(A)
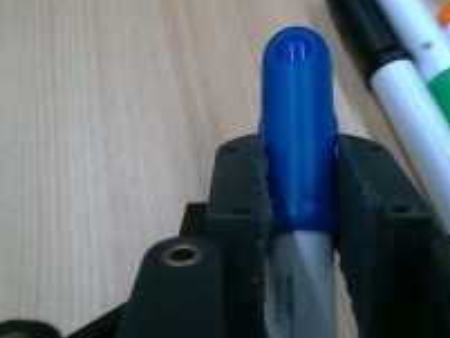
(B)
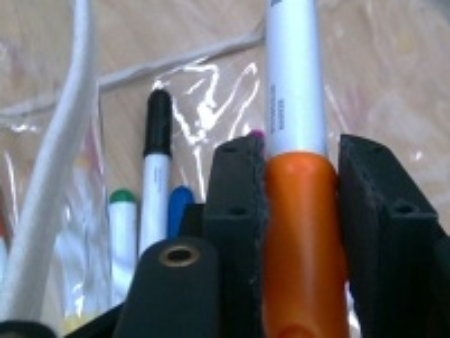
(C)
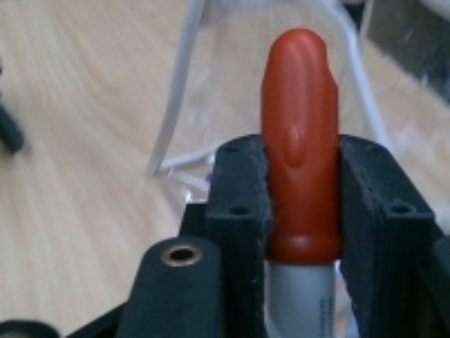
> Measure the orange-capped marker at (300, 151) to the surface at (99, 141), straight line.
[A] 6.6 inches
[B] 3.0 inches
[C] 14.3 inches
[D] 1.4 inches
C
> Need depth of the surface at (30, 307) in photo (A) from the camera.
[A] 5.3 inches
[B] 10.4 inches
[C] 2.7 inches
A
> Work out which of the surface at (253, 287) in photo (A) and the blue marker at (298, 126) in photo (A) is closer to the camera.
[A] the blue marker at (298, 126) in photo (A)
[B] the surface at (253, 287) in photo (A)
B
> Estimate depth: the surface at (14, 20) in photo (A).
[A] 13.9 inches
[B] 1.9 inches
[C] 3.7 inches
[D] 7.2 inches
D
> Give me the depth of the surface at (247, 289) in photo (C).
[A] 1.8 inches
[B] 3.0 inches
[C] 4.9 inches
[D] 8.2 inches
B
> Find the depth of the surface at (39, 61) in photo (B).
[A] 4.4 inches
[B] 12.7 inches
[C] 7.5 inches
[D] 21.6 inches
B
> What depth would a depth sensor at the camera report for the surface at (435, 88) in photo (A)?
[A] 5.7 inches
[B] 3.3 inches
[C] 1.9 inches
A
